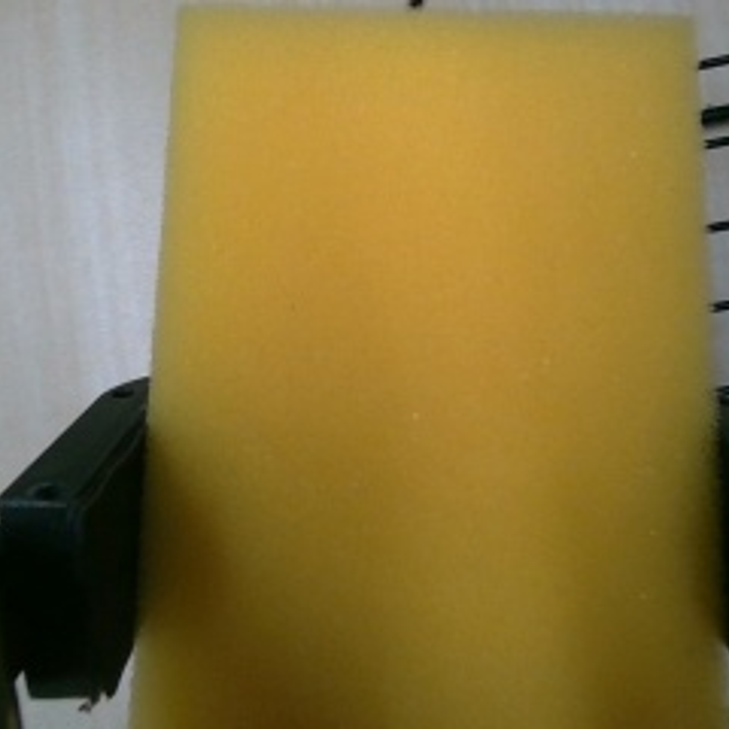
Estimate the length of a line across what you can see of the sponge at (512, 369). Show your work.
Real size ≈ 5.9 cm
Edges: (156, 369), (709, 369)
Apparent size = 709 - 156 = 553 px
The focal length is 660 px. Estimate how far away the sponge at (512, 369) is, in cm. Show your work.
Distance from the camera = focal length * real size / apparent size = 660 * 5.9 / 553 = 7.0 cm
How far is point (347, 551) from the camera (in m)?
0.066
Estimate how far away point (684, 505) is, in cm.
6.8
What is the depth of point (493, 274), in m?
0.068
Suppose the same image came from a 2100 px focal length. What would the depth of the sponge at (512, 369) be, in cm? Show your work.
Distance from the camera = focal length * real size / apparent size = 2100 * 5.9 / 553 = 22.4 cm
